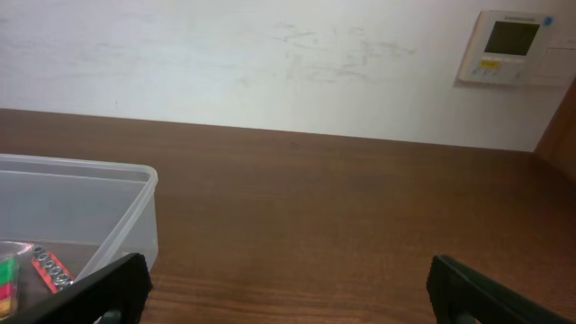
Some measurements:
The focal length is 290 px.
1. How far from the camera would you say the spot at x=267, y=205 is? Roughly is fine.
40 centimetres.
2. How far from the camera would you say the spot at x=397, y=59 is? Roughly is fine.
56 centimetres.
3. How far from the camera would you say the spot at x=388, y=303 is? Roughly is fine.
28 centimetres.
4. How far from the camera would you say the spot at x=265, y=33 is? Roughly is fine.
54 centimetres.
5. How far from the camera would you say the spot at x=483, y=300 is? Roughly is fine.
7 centimetres.
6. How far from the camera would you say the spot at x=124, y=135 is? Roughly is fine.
55 centimetres.
